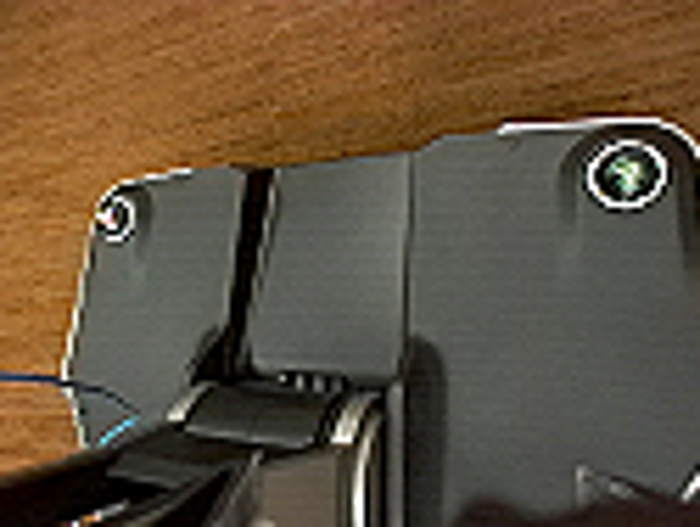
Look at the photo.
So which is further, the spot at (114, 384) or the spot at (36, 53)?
The spot at (36, 53)
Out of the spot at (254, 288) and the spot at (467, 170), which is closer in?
The spot at (467, 170)
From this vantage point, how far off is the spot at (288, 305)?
533mm
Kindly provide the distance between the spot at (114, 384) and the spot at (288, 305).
226mm
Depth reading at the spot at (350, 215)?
544mm
